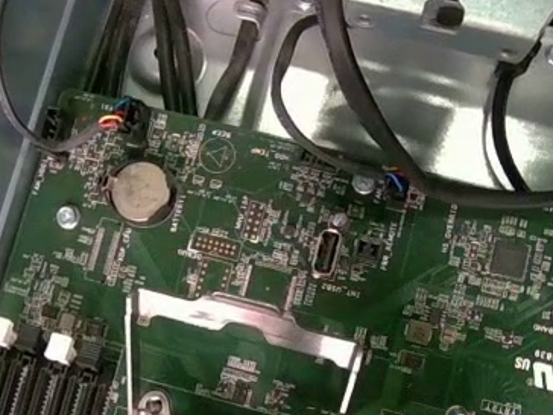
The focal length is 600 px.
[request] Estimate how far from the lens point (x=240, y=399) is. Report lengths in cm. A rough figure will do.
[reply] about 19 cm
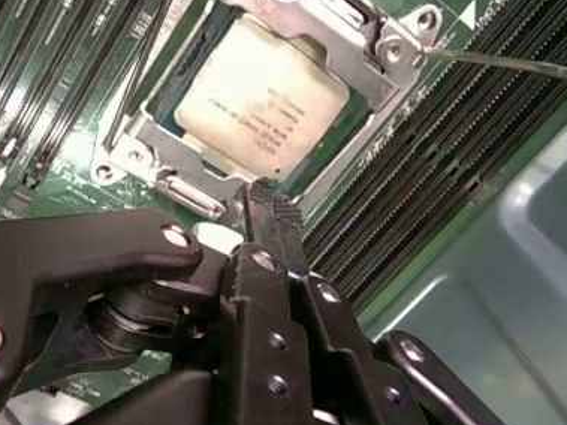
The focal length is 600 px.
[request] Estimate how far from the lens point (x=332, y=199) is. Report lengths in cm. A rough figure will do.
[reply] about 21 cm
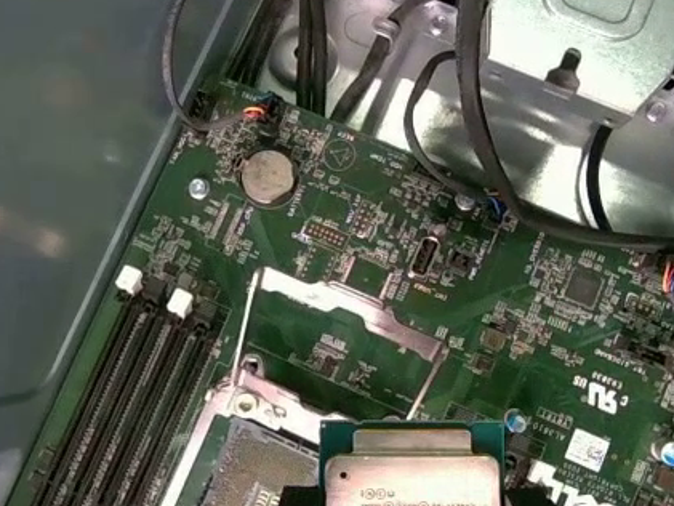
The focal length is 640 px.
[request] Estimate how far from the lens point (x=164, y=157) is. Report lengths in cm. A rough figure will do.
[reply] about 24 cm
